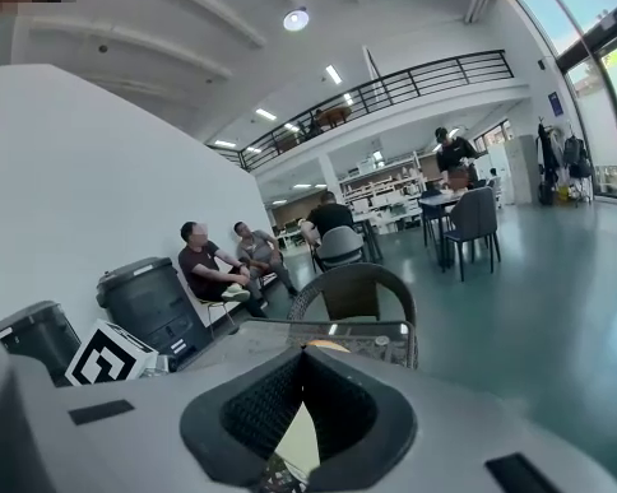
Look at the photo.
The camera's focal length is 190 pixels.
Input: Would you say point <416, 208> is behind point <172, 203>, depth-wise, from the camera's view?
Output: Yes
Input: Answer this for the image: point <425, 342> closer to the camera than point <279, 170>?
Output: Yes
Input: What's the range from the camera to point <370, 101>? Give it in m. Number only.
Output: 4.07
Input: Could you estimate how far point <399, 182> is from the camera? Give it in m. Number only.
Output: 4.19
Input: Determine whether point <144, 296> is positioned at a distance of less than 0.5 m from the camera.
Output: No
